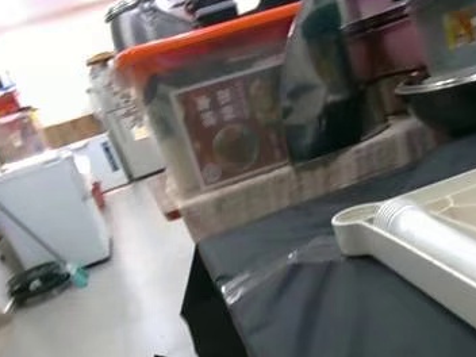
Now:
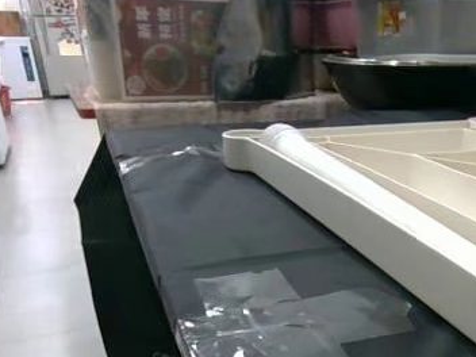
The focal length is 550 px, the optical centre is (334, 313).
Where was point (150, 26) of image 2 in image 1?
[213, 112]
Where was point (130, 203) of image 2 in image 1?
[247, 348]
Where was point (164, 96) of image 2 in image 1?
[241, 175]
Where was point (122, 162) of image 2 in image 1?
[224, 286]
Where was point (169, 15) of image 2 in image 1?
[229, 95]
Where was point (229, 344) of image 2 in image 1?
out of view
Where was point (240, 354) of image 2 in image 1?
out of view
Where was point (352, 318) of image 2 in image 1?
out of view
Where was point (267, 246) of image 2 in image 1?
out of view
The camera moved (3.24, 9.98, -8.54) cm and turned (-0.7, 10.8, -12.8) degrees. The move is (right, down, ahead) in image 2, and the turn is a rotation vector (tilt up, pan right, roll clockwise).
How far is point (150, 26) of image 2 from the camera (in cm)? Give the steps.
In image 1: (213, 112)
Lens distortion: small
With the camera's turn undone = (213, 112) rotated by (0.7, -10.8, 12.8) degrees = (151, 58)
Parallax in y = 58 - 26 = 32 px
Pixels from centre = 58 - 313 = -255 px
Depth = (focal length * move down - pixels from centre * move ahead) / parallax = (550 * 9.98 - (-255) * (-8.54)) / 32 = (5489 - 2177.7) / 32 = 3311.3 / 32 = 103.5 cm
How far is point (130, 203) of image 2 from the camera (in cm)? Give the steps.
In image 1: (247, 348)
Lens distortion: small
With the camera's turn undone = (247, 348) rotated by (0.7, -10.8, 12.8) degrees = (132, 310)
Parallax in y = 310 - 203 = 107 px
Pixels from centre = 310 - 313 = -3 px
Depth = (focal length * move down - pixels from centre * move ahead) / parallax = (550 * 9.98 - (-3) * (-8.54)) / 107 = (5489 - 25.62) / 107 = 5463.38 / 107 = 51.1 cm
